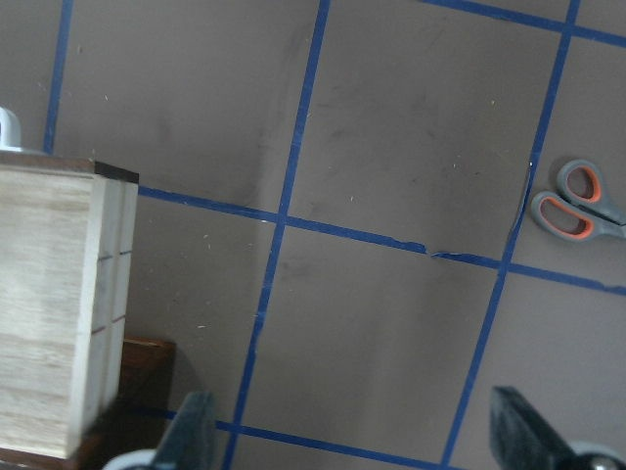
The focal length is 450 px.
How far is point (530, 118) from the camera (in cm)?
45.4
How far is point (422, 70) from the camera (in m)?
0.45
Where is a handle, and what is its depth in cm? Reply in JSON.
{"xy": [599, 203], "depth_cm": 46.5}
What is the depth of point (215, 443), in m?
0.51
